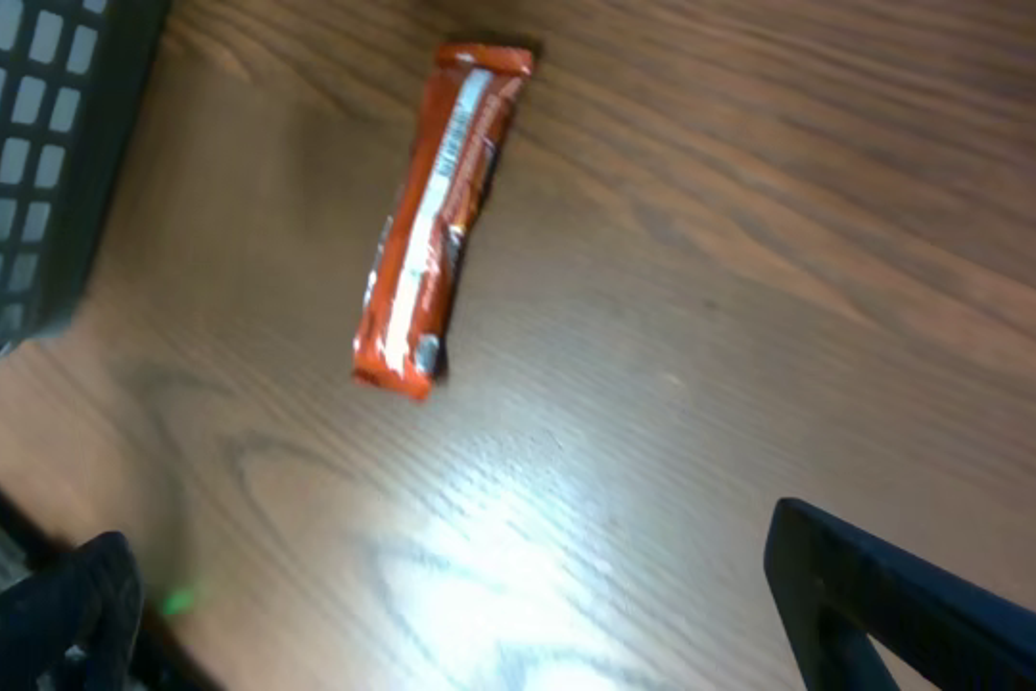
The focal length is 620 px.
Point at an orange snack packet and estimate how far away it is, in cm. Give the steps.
Pixel: (480, 75)
Opposite edges: (382, 385), (488, 47)
Apparent size = √((488 - 382)² + (385 - 47)²) = 354 px
Real size ≈ 17.1 cm
Distance = focal length · real size / apparent size = 620 · 17.1 / 354 = 29.9 cm
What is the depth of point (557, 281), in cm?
29.4
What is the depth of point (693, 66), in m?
0.262
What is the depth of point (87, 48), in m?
0.360
